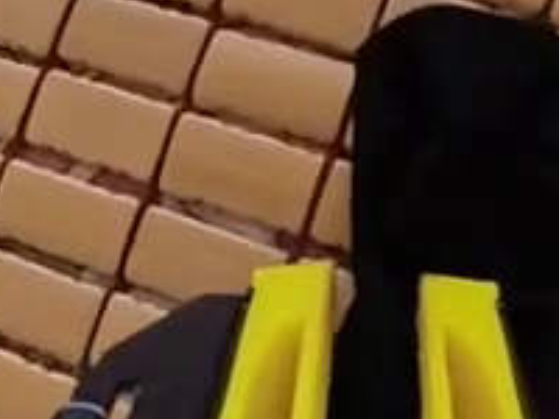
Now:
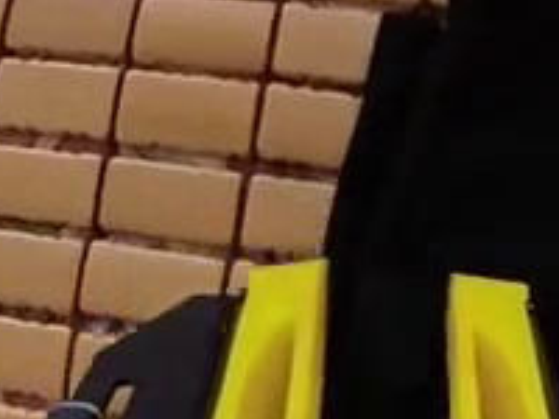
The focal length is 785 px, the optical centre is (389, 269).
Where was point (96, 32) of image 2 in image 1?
[159, 58]
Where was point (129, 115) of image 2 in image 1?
[178, 162]
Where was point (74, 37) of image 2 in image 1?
[133, 60]
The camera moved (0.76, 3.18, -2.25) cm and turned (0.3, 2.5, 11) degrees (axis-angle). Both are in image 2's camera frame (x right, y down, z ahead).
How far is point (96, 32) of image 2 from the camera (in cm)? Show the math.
Same point in image 1: (159, 58)
Lens distortion: too large to triangulate
Depth ≈ 23.5 cm
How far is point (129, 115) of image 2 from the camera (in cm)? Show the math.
Same point in image 1: (178, 162)
Lens distortion: too large to triangulate
Depth ≈ 23.4 cm
